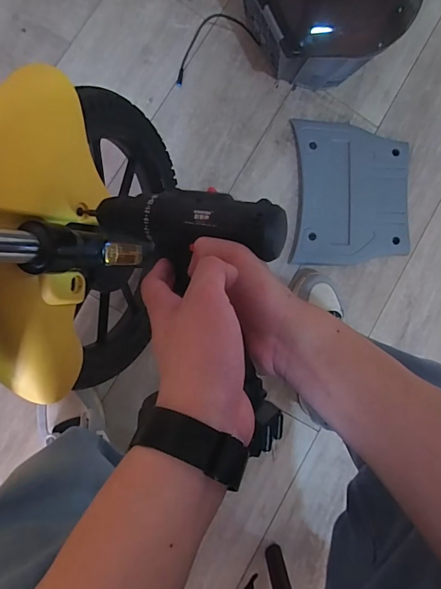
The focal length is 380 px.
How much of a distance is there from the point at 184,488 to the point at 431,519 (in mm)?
137

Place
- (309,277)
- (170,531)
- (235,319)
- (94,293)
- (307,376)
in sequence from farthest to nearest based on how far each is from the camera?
(309,277), (94,293), (307,376), (235,319), (170,531)

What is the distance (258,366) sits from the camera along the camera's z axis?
295 mm

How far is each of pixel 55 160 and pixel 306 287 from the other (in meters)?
0.49

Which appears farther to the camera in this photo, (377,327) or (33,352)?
(377,327)

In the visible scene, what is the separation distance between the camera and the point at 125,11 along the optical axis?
2.403ft

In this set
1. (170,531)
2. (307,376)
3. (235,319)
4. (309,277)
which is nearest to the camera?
(170,531)

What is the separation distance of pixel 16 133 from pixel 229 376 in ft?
0.98

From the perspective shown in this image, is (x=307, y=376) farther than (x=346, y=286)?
No

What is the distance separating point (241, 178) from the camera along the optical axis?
75.6cm

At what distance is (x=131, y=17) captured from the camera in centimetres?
73.5

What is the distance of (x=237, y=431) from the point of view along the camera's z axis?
0.21 meters

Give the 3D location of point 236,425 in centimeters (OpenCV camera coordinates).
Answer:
(0.9, 7.2, 21.0)

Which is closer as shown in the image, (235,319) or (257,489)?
(235,319)

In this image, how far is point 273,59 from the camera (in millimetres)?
712

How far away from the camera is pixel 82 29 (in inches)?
28.35

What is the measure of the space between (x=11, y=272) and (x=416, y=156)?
784mm

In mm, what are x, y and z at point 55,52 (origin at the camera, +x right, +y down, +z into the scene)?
(-304, -445, 707)

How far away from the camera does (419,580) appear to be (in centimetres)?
25.2

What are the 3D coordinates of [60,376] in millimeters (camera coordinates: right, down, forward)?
(-177, 90, 423)

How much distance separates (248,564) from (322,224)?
2.205 feet

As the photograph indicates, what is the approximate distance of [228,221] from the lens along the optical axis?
306mm

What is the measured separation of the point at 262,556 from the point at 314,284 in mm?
528
